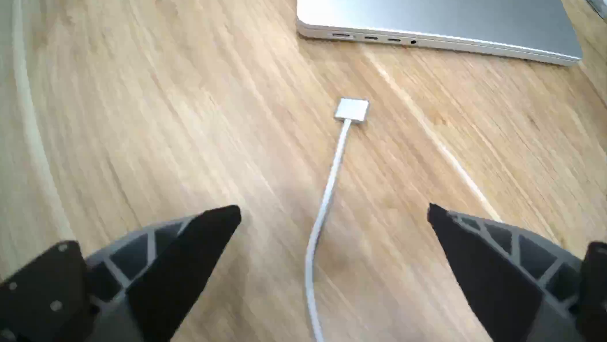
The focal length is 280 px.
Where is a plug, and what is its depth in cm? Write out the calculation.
Position in the image: (353, 109)
Endpoints: (338, 106), (366, 112)
Span in the image = sqrt((366 - 338)^2 + (112 - 106)^2) = 29 px
Real span ≈ 1.7 cm
Depth = focal length * real span / span in the image = 280 * 1.7 / 29 = 16.4 cm
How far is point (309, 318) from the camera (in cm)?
12.7
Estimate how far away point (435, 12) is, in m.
0.18
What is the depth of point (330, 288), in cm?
13.3
